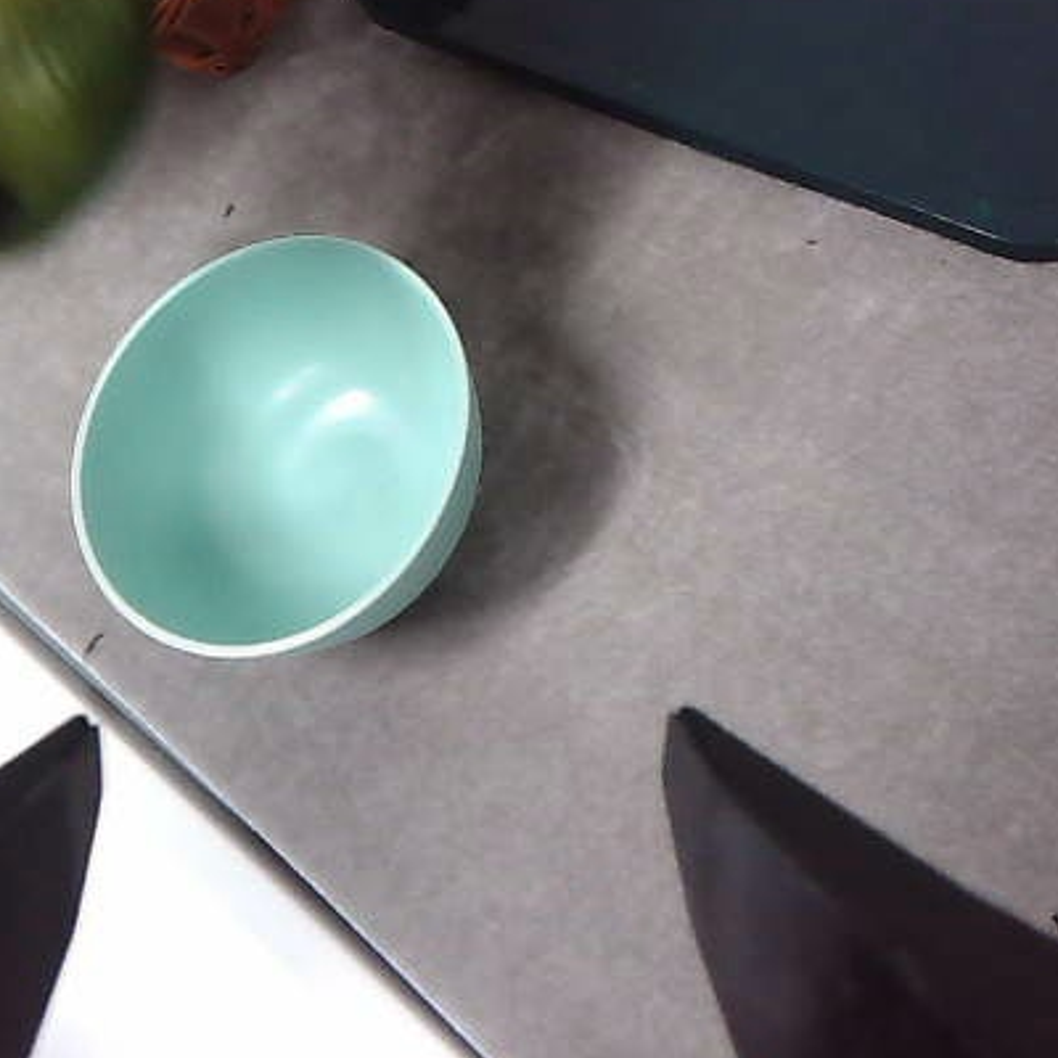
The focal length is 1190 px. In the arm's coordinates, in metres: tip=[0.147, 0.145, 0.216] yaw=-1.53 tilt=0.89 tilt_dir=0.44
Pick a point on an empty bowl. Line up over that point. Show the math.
Empty bowl: pixel (281, 443)
Going straight down, the gripper lands at: (733, 904)
Gap right in the image ≈ -0.121 m
Gap up in the image ≈ 0.137 m
Image right, in the arm's axes = (cos(yaw), sin(yaw)) = (cos(-1.53), sin(-1.53)) = (0.041, -0.999)
Image up, in the arm's axes = (-sin(yaw), cos(yaw)) = (0.999, 0.041)
Move = gap right × image right + gap up × image up = -0.121 × (0.041, -0.999) + 0.137 × (0.999, 0.041) = (0.132, 0.126) m
Target = tip + move = (0.147, 0.145) + (0.132, 0.126) = (0.279, 0.271) m
Length of the move = √(0.132² + 0.126²) = 0.182 m
Lined up before moving (within 0.02 m)? 0.182 ≥ 0.02, so no
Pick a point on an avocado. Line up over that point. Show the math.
Avocado: pixel (9, 51)
Going straight down, the gripper lands at: (733, 904)
Gap right in the image ≈ -0.065 m
Gap up in the image ≈ 0.115 m
Image right, in the arm's axes = (cos(yaw), sin(yaw)) = (cos(-1.53), sin(-1.53)) = (0.041, -0.999)
Image up, in the arm's axes = (-sin(yaw), cos(yaw)) = (0.999, 0.041)
Move = gap right × image right + gap up × image up = -0.065 × (0.041, -0.999) + 0.115 × (0.999, 0.041) = (0.112, 0.070) m
Target = tip + move = (0.147, 0.145) + (0.112, 0.070) = (0.259, 0.215) m
Length of the move = √(0.112² + 0.070²) = 0.132 m
Lined up before moving (within 0.02 m)? 0.132 ≥ 0.02, so no
